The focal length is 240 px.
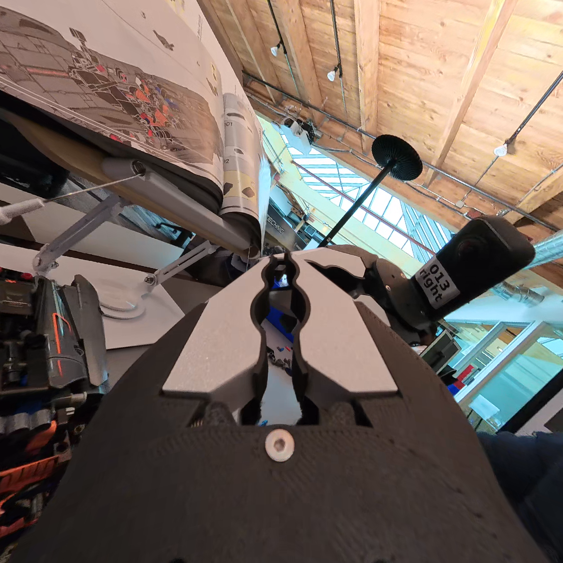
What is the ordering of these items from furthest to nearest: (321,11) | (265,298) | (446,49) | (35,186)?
(321,11) > (446,49) > (35,186) > (265,298)

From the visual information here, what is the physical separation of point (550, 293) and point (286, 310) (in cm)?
538.6

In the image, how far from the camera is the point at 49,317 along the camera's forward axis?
156 millimetres

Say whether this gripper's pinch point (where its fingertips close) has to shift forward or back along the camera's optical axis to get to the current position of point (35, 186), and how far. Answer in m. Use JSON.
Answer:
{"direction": "forward", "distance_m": 0.813}

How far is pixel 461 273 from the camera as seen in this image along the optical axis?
0.601 ft

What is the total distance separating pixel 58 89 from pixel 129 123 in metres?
0.039

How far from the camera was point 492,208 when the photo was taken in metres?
3.594

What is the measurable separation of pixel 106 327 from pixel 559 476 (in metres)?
0.499

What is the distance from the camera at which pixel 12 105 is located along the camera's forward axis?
135 mm

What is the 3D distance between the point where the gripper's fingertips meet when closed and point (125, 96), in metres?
0.169

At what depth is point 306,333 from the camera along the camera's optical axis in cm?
8.0

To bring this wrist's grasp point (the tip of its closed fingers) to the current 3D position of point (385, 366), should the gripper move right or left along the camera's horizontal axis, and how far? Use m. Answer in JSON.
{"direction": "right", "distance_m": 0.030}

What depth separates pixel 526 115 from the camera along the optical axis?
7.847 feet

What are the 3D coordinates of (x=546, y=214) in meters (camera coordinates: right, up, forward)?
(3.488, 0.883, 3.113)

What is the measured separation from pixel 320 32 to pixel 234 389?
15.610ft

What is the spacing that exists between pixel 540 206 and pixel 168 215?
4604 mm

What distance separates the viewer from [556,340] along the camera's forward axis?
3408 millimetres

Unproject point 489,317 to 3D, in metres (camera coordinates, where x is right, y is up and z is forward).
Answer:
(3.938, -0.674, 4.471)

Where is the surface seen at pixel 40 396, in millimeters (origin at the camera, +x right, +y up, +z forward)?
(-125, -60, 123)

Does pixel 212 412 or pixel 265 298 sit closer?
pixel 212 412

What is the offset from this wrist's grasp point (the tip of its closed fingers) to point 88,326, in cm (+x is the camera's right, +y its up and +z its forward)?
(-15.0, -5.0, 3.2)

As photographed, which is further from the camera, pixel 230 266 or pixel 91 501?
pixel 230 266

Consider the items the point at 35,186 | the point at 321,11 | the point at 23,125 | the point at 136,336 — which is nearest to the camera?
the point at 23,125

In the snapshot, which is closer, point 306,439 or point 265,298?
point 306,439

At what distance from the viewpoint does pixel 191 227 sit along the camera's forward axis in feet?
0.908

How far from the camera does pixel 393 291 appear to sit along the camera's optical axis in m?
0.201

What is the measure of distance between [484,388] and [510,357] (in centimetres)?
62.3
